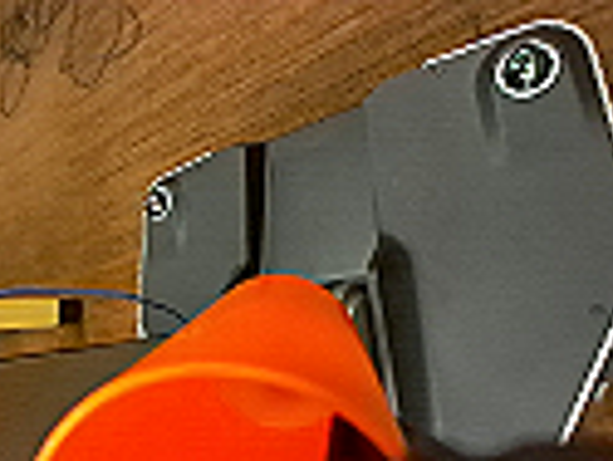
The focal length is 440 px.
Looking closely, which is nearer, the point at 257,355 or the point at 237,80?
the point at 257,355

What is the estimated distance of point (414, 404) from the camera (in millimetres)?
427

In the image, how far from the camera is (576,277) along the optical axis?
383 mm

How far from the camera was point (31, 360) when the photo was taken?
247 mm

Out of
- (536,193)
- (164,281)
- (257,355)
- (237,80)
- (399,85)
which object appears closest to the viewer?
(257,355)

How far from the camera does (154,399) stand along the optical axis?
0.401 feet

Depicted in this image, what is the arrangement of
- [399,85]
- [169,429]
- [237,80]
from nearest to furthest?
1. [169,429]
2. [399,85]
3. [237,80]

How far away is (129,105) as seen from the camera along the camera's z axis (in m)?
1.045

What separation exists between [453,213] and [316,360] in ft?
1.226

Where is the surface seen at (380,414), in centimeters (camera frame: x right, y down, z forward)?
(1.7, 4.2, 10.0)

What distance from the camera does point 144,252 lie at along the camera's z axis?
0.727 m

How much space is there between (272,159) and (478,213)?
1.117ft

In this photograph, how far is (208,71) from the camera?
0.930 metres

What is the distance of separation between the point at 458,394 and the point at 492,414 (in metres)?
0.032

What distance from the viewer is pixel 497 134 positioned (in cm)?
44.2

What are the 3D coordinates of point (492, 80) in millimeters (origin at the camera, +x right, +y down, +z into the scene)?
(190, -153, 452)

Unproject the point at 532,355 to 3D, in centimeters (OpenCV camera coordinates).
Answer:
(19.8, 11.0, 39.0)

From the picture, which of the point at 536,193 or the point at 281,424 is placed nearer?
the point at 281,424

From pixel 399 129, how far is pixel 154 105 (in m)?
0.705

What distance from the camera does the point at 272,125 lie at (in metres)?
0.812

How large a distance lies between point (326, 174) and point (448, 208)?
20.2 cm

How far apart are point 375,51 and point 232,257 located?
407mm

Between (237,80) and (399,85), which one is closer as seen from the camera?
(399,85)
